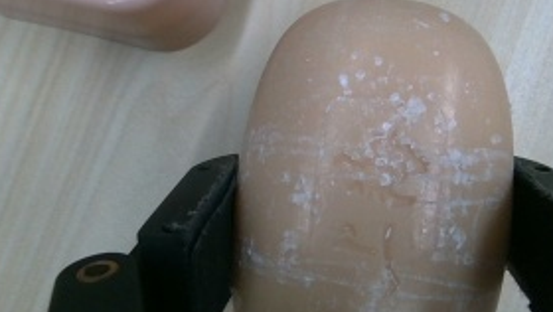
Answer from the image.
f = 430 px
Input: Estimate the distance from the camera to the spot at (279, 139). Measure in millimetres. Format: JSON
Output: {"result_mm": 78}
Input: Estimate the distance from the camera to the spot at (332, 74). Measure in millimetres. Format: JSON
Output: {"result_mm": 75}
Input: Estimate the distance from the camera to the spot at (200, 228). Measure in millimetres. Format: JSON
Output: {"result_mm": 72}
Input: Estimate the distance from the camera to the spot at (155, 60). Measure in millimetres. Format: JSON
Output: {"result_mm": 149}
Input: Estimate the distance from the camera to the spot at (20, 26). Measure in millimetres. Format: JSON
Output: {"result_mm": 154}
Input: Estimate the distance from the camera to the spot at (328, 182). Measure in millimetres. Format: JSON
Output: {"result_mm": 73}
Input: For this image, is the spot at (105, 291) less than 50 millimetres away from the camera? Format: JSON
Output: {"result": false}
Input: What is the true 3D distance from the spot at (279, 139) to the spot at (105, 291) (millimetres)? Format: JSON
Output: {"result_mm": 36}
